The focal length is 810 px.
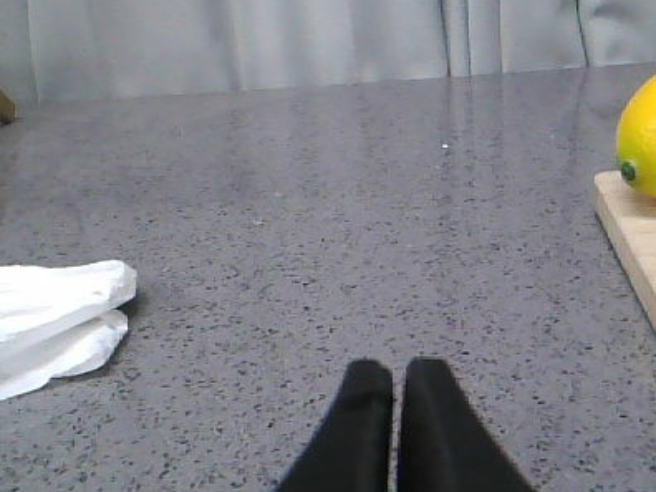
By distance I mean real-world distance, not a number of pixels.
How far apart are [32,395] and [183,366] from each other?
2.16 inches

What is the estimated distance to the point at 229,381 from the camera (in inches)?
12.37

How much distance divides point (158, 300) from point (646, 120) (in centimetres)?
23.2

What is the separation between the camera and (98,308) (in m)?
0.34

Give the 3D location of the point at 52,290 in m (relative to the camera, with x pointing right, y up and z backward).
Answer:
(-0.112, -0.018, -0.349)

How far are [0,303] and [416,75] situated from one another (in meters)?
0.48

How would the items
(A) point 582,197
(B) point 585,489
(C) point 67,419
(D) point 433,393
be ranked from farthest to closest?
1. (A) point 582,197
2. (C) point 67,419
3. (B) point 585,489
4. (D) point 433,393

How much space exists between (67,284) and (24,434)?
7.1cm

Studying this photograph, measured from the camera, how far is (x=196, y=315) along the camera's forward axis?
0.36 metres

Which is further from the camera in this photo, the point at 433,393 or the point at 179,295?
the point at 179,295

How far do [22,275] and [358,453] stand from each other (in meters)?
0.30

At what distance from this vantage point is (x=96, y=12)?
729 millimetres

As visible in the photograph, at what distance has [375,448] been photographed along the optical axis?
3.51 inches

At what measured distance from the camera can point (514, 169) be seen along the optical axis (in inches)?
19.31

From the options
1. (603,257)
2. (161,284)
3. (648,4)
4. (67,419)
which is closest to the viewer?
(67,419)

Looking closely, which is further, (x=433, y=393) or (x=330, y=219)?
(x=330, y=219)

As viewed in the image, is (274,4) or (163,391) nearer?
(163,391)

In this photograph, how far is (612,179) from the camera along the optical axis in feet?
1.33

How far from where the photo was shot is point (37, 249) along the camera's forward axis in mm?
454

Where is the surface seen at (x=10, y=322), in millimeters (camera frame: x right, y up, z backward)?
(-120, -28, -329)

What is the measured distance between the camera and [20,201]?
0.53 m

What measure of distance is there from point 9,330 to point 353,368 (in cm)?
24.7

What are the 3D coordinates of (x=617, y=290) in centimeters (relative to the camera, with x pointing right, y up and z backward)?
(12.3, -1.9, -34.3)
